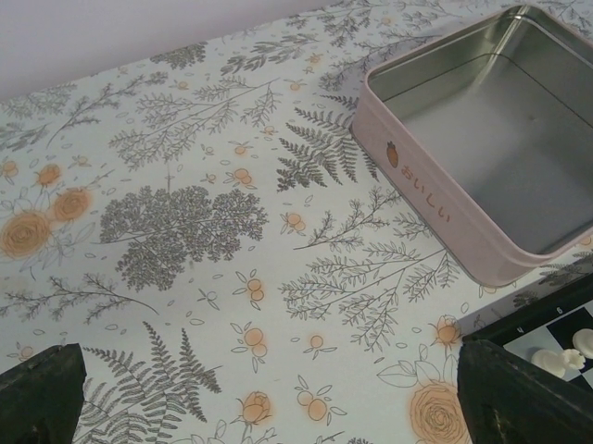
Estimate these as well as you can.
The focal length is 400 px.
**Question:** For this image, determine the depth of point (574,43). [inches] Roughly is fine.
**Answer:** ~13 in.

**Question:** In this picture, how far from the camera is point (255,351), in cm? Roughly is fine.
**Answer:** ~27 cm.

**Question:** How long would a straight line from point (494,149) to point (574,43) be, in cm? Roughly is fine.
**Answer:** ~10 cm.

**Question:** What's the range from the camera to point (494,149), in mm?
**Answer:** ~355 mm.

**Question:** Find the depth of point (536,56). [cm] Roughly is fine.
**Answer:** ~37 cm.

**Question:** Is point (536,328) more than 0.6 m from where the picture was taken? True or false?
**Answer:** False.

